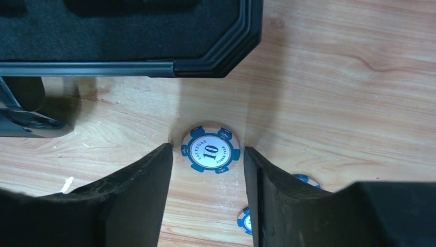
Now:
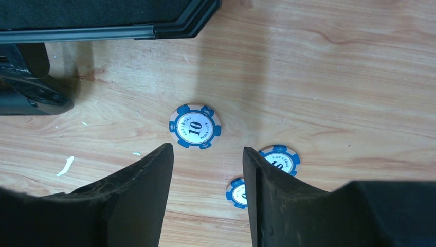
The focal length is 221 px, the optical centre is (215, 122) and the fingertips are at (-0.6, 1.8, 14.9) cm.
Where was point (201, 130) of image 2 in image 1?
[217, 154]
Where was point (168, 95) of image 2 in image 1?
[180, 120]
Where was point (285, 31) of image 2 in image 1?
[319, 55]
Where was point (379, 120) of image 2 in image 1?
[416, 153]
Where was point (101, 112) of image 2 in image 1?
[104, 134]
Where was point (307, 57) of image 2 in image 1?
[341, 84]
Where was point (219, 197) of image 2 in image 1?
[230, 223]
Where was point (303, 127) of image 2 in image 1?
[329, 158]
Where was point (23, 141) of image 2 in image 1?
[17, 159]
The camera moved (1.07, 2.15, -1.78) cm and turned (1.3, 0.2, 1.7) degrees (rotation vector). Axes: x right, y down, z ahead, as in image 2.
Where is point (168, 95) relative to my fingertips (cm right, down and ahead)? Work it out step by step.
In image 1: (180, 120)
Lens distortion: small
Corrected for the turn = (180, 120) rotated by (-1.3, -0.2, -1.7) degrees = (179, 126)
Parallax in y = 126 - 95 = 31 px
Pixels from centre = 126 - 122 = 4 px
Depth = (focal length · move down - pixels from centre · move ahead) / parallax = (221 · 2.15 - 4 · (-1.78)) / 31 = (475.15 - (-7.12)) / 31 = 482.27 / 31 = 15.6 cm
Right of the camera = (x - centre x) · depth / focal length = (168 - 215) · 15.6 / 221 = -3.3 cm
Down from the camera = (y - centre y) · depth / focal length = (95 - 122) · 15.6 / 221 = -1.9 cm
From the fingertips = (right, down, depth) - fingertips = (-3.3, -1.9, 15.6) - (-0.6, 1.8, 14.9) = (-2.7, -3.7, 0.7) cm
Would the fingertips close on that exact spot? no
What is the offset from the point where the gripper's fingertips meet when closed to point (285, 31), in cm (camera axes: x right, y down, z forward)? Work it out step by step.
In image 1: (319, 55)
Lens distortion: small
Corrected for the turn = (319, 55) rotated by (-1.3, -0.2, -1.7) degrees = (315, 58)
Parallax in x = 315 - 285 = 30 px
Pixels from centre = 315 - 215 = 100 px
Depth = (focal length · move right - pixels from centre · move ahead) / parallax = (221 · 1.07 - 100 · (-1.78)) / 30 = (236.47 - (-178)) / 30 = 414.47 / 30 = 13.8 cm
Right of the camera = (x - centre x) · depth / focal length = (285 - 215) · 13.8 / 221 = 4.4 cm
Down from the camera = (y - centre y) · depth / focal length = (31 - 122) · 13.8 / 221 = -5.7 cm
From the fingertips = (right, down, depth) - fingertips = (4.4, -5.7, 13.8) - (-0.6, 1.8, 14.9) = (5.0, -7.5, -1.1) cm
Would the fingertips close on that exact spot? no
